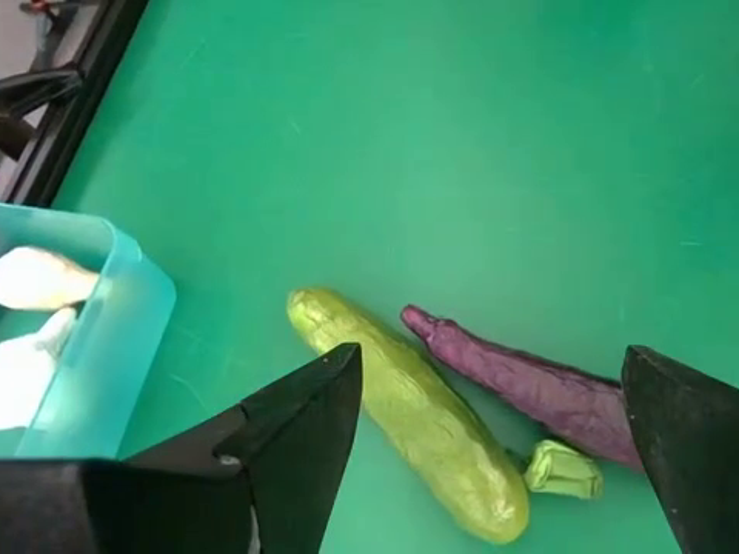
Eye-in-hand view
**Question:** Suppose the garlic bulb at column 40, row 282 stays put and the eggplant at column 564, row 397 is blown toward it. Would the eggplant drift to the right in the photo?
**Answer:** no

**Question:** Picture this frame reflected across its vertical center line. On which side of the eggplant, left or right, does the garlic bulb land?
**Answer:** right

